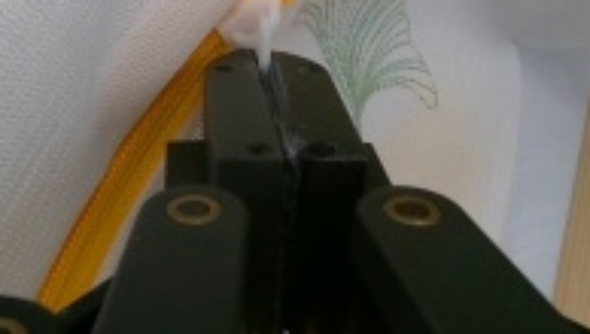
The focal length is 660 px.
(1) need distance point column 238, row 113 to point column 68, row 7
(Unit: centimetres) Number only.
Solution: 3.0
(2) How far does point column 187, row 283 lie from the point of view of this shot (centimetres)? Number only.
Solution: 6.2
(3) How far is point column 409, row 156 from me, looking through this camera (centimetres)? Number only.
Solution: 17.0
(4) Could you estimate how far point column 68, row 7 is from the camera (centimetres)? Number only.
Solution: 9.2
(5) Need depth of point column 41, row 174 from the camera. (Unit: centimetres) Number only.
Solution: 9.5
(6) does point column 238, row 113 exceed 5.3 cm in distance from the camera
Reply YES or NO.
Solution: YES
